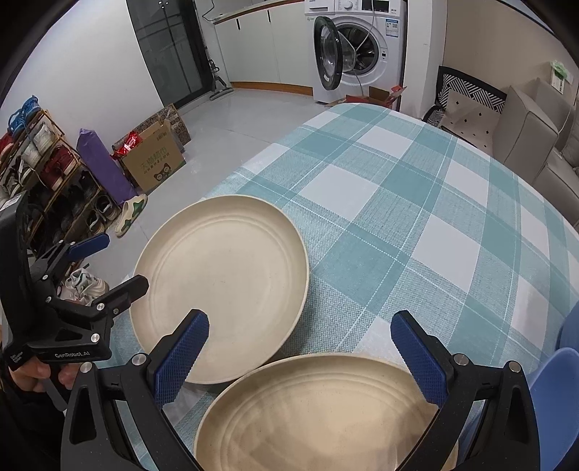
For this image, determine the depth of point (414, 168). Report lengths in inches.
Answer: 10.9 in, roughly.
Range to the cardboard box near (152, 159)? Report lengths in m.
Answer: About 0.941 m from the camera.
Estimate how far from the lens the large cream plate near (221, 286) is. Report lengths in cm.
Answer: 21.2 cm or so.
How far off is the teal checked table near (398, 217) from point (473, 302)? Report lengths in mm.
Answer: Straight line: 129 mm.
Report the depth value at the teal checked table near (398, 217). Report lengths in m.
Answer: Depth: 0.235 m.
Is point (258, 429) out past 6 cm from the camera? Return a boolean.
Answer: true
